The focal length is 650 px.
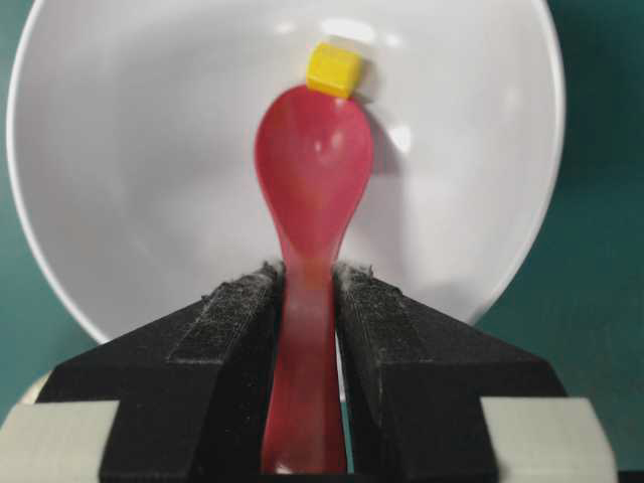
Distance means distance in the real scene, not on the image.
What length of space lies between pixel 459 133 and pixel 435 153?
0.040 ft

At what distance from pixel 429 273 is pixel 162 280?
0.09 m

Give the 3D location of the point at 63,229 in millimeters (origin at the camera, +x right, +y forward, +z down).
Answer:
(-77, 198, -6)

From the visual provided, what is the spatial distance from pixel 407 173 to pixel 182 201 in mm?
79

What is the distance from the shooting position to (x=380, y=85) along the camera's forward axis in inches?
8.84

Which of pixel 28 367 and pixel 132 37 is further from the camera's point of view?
pixel 28 367

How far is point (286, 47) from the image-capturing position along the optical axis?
0.758ft

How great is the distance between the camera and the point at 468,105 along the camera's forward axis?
0.20 metres

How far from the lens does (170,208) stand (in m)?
0.23

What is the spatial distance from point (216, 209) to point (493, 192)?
0.10m

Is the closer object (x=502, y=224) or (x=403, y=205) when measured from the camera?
(x=502, y=224)

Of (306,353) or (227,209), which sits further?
(227,209)

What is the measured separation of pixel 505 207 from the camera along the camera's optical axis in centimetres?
17.9

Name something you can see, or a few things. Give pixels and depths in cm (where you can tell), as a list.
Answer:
- block (334, 68): 21.0 cm
- spoon (312, 192)

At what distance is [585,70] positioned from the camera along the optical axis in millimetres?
226

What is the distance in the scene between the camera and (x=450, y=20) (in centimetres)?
20.0

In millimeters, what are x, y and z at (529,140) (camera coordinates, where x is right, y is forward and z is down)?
(57, 175, -30)

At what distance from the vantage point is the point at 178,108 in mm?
231
